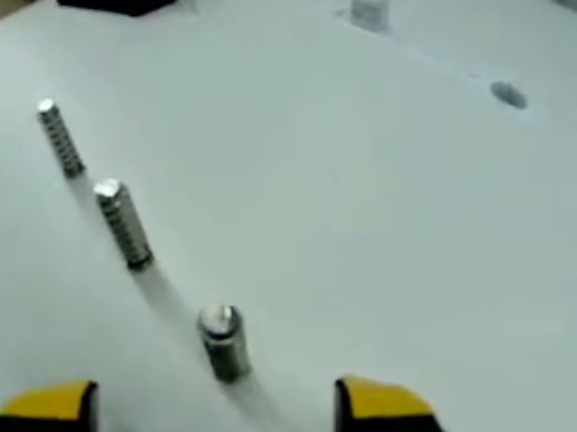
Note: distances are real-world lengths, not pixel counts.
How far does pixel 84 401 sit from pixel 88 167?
0.198 meters

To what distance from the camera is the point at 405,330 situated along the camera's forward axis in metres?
0.180

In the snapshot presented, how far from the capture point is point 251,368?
16.6cm

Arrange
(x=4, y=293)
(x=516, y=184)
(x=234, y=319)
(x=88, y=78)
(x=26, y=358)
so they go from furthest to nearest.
(x=88, y=78) > (x=516, y=184) > (x=4, y=293) > (x=26, y=358) > (x=234, y=319)

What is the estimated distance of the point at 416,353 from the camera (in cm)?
17.2

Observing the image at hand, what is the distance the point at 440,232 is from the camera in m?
0.218

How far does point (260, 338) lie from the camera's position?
6.90 inches

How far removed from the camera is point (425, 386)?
16.2 cm

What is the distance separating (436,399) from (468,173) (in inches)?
6.12

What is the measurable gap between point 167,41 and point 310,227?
0.275m

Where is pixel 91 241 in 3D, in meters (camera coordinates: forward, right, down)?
(0.204, -0.112, 0.016)

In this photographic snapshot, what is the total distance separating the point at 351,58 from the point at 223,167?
0.183m

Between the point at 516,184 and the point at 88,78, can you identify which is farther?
the point at 88,78

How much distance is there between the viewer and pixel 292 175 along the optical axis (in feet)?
0.797

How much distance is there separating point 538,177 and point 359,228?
0.529 feet

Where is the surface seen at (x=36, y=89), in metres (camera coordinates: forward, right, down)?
(0.313, -0.246, -0.127)

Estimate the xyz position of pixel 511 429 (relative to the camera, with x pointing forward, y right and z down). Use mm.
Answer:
(145, 113, 101)

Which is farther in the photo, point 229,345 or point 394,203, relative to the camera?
point 394,203

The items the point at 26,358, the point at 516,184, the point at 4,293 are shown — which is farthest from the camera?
the point at 516,184

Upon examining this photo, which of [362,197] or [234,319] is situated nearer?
[234,319]

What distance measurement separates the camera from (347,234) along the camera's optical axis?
21.5 centimetres

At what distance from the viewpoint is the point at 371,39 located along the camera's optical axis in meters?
0.372

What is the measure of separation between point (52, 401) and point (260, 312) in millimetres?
114
